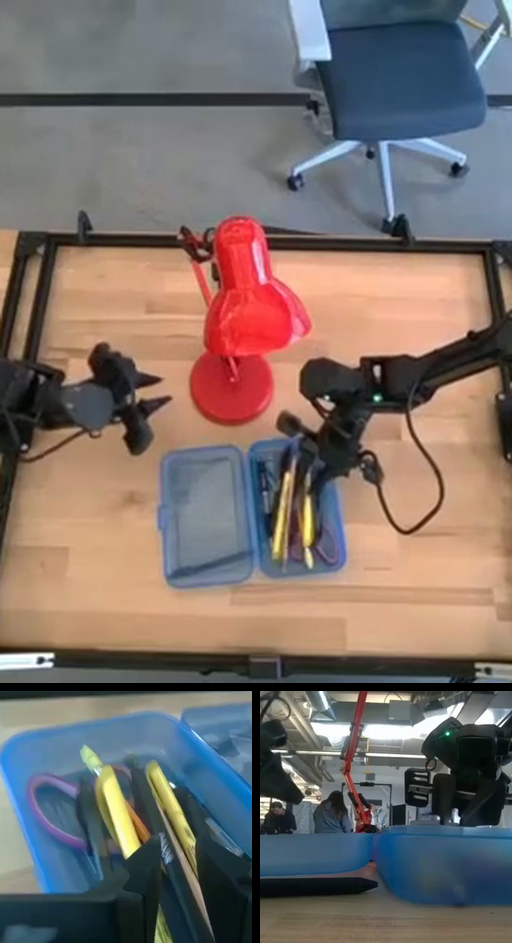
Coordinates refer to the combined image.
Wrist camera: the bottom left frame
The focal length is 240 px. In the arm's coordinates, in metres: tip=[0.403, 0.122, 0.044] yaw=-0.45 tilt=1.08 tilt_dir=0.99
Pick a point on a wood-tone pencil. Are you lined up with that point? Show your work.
Wood-tone pencil: at (190, 877)
Spot straight below the gripper: (165, 875)
Gap right in the image ≈ 0.015 m
Gap up in the image ≈ 0.001 m
Image right, in the arm's axes = (cos(yaw), sin(yaw)) = (cos(-0.45), sin(-0.45)) = (0.900, -0.435)
Image up, in the arm's axes = (-sin(yaw), cos(yaw)) = (0.435, 0.900)
Move = gap right · image right + gap up · image up = 0.015 · (0.900, -0.435) + 0.001 · (0.435, 0.900) = (0.014, -0.006) m
Target = tip + move = (0.403, 0.122) + (0.014, -0.006) = (0.417, 0.116) m
Distance to move = √(0.014² + (-0.006)²) = 0.015 m
Lined up (within 0.02 m)? 0.015 < 0.02, so yes
